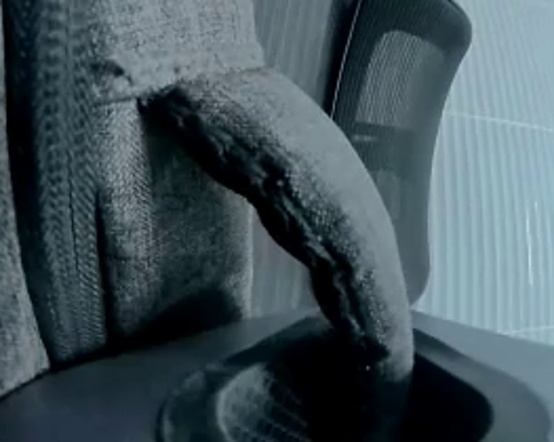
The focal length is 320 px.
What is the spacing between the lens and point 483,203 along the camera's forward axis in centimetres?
44.8

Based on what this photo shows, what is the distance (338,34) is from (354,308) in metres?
0.258

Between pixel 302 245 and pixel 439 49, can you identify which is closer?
pixel 302 245

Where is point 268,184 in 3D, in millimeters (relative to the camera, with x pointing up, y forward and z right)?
(8, 70, -2)

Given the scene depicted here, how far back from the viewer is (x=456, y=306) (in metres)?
0.437

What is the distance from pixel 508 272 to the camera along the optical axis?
0.436 m

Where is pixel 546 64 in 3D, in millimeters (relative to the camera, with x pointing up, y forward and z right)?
(314, 463, 567)

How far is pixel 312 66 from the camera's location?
0.256 metres

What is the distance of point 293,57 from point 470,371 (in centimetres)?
25.5

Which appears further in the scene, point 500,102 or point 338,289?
point 500,102

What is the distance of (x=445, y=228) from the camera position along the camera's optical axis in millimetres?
448

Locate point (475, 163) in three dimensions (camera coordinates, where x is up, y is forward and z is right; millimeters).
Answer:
(86, 454, 326)

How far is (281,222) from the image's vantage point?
71 millimetres

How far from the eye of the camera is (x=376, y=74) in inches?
10.41

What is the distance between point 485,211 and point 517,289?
0.467 ft

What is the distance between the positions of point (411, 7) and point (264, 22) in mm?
133

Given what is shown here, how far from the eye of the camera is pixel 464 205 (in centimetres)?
44.9

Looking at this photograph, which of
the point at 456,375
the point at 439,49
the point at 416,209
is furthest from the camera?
the point at 416,209

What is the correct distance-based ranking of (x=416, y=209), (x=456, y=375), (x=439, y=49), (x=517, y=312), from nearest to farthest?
1. (x=456, y=375)
2. (x=439, y=49)
3. (x=416, y=209)
4. (x=517, y=312)

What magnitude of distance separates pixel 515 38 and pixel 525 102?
0.158m

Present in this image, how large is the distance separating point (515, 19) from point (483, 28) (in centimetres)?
10.9

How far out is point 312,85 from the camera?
0.265m

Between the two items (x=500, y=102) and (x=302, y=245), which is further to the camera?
(x=500, y=102)
